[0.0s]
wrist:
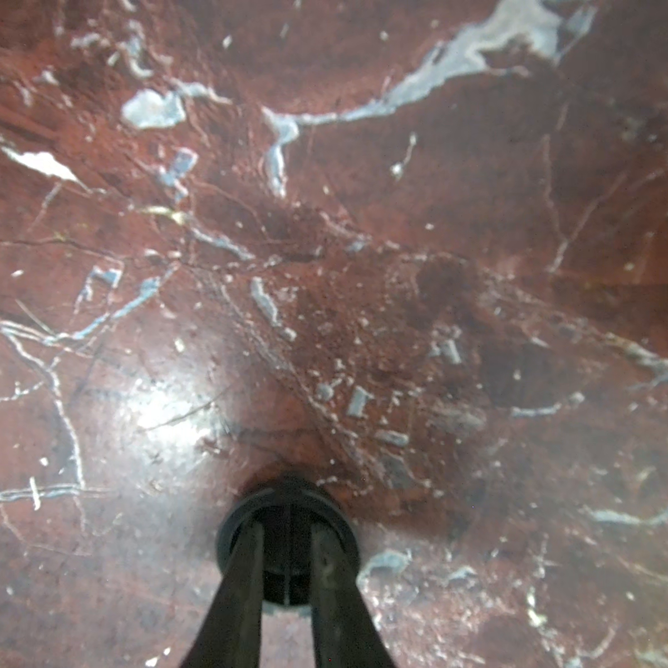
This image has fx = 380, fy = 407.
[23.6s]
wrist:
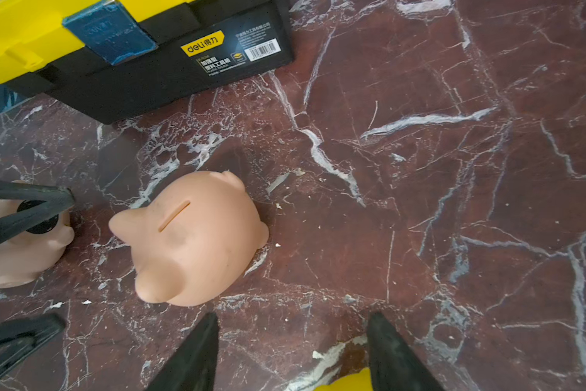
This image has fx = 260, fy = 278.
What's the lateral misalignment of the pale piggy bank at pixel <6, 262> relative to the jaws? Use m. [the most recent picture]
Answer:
left 0.331
